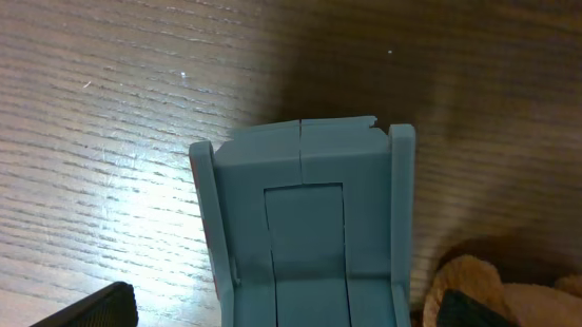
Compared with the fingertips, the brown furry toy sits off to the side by 9.9 cm right.
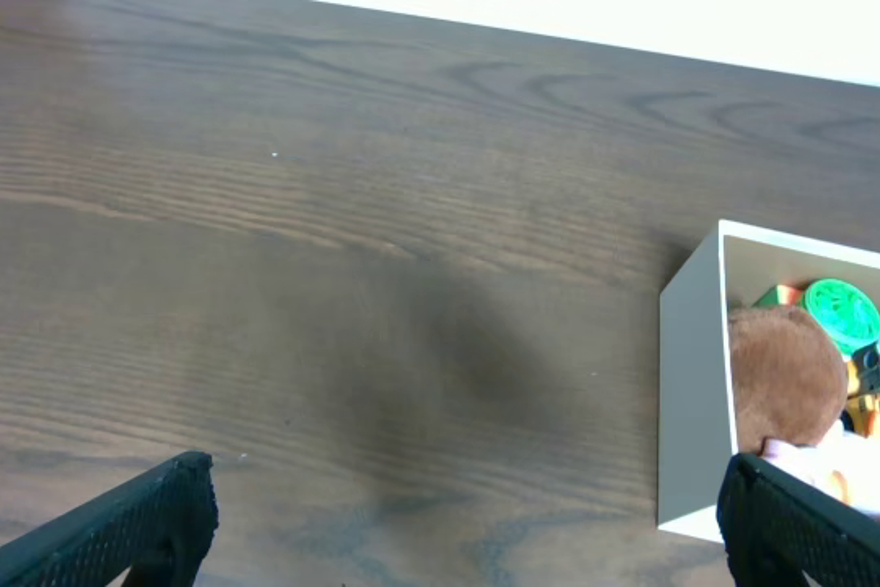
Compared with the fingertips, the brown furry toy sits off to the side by 19.3 cm right.
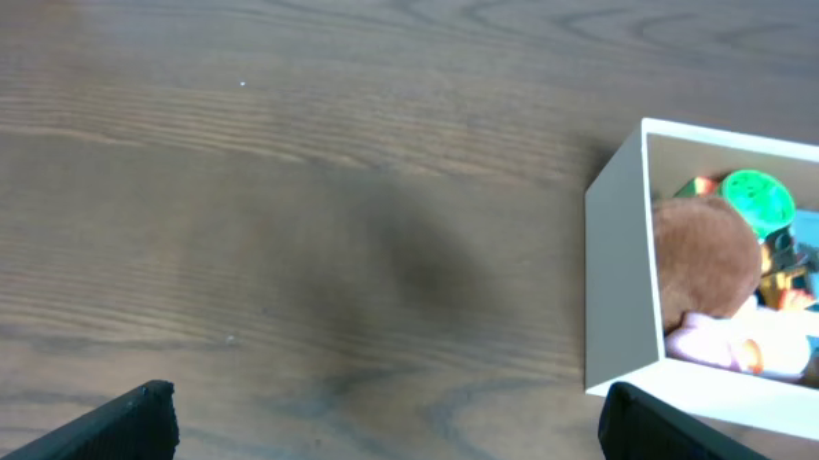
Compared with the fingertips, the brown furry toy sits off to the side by 21.2 cm right.
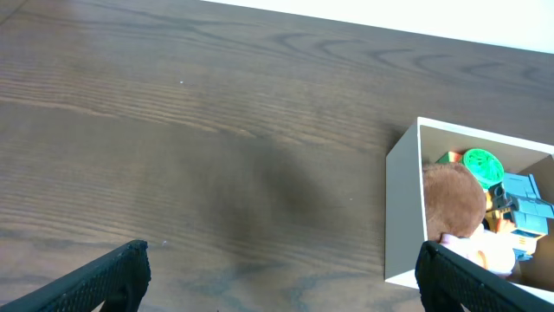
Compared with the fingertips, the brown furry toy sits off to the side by 19.4 cm right.
